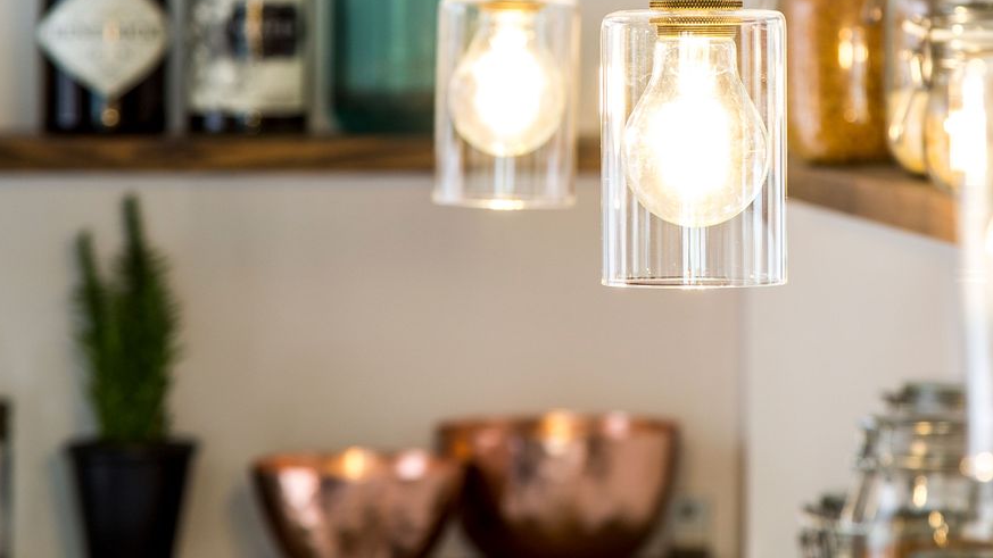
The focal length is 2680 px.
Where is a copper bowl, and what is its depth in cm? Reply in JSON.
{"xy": [357, 501], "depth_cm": 195.2}
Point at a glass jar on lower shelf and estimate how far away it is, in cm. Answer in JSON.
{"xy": [830, 34], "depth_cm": 161.9}
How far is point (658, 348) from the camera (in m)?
2.13
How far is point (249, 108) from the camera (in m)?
1.97
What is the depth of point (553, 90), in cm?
136.4
